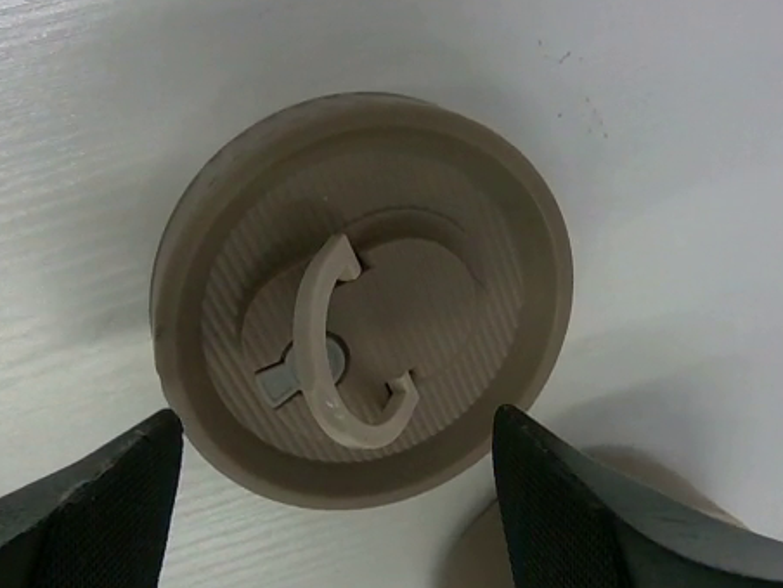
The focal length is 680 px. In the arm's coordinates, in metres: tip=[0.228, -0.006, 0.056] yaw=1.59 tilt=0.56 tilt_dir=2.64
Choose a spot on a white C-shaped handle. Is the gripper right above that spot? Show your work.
White C-shaped handle: at (333, 266)
Spot straight below the gripper: (316, 400)
Offset right in the image ≈ 0.009 m
Offset up in the image ≈ 0.027 m
Image right, in the arm's axes = (cos(yaw), sin(yaw)) = (cos(1.59), sin(1.59)) = (-0.019, 1.000)
Image up, in the arm's axes = (-sin(yaw), cos(yaw)) = (-1.000, -0.019)
Move = offset right × image right + offset up × image up = 0.009 × (-0.019, 1.000) + 0.027 × (-1.000, -0.019) = (-0.027, 0.008) m
Target = tip + move = (0.228, -0.006) + (-0.027, 0.008) = (0.201, 0.002) m
Distance to move = √((-0.027)² + 0.008²) = 0.028 m
Lined up (within 0.02 m)? 0.028 ≥ 0.02, so no
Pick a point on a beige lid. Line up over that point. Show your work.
Beige lid: at (364, 283)
Spot straight below the gripper: (316, 400)
Offset right in the image ≈ 0.018 m
Offset up in the image ≈ 0.020 m
Image right, in the arm's axes = (cos(yaw), sin(yaw)) = (cos(1.59), sin(1.59)) = (-0.019, 1.000)
Image up, in the arm's axes = (-sin(yaw), cos(yaw)) = (-1.000, -0.019)
Move = offset right × image right + offset up × image up = 0.018 × (-0.019, 1.000) + 0.020 × (-1.000, -0.019) = (-0.020, 0.018) m
Target = tip + move = (0.228, -0.006) + (-0.020, 0.018) = (0.208, 0.012) m
Distance to move = √((-0.020)² + 0.018²) = 0.027 m
Lined up to begin with (within 0.02 m)? 0.027 ≥ 0.02, so no
